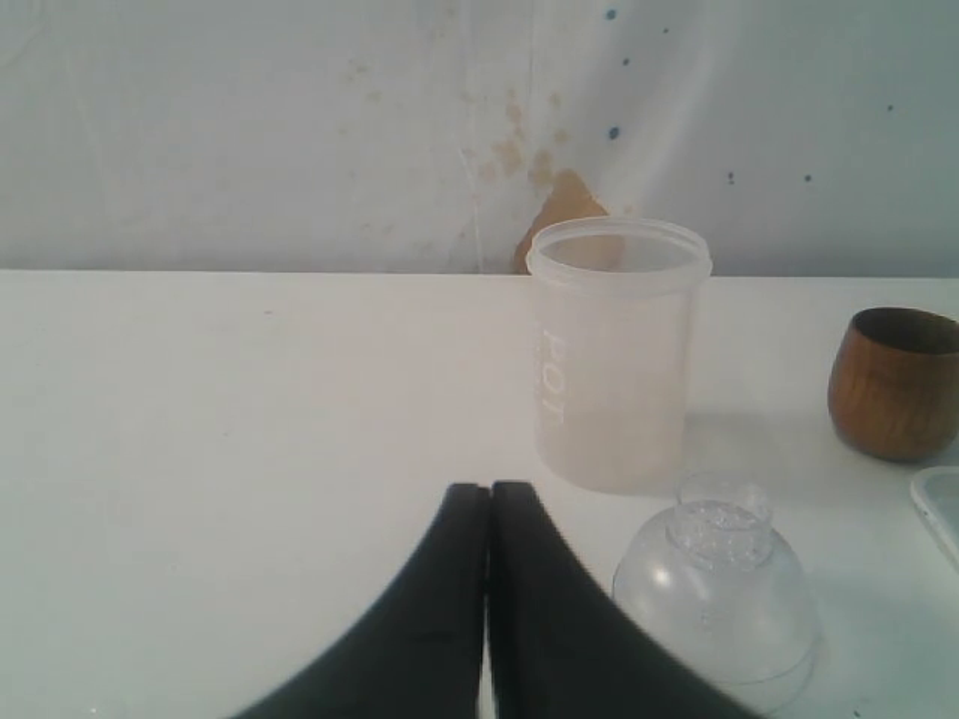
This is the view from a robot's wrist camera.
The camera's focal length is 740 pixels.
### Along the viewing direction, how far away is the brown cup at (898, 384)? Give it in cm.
42.1 cm.

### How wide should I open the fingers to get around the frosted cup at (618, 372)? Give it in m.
0.085 m.

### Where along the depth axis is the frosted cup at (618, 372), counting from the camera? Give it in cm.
39.3 cm.

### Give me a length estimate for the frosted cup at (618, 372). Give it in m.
0.163 m.

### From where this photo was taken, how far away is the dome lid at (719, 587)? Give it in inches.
11.8 in.

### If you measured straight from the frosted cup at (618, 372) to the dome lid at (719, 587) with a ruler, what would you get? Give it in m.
0.125 m.

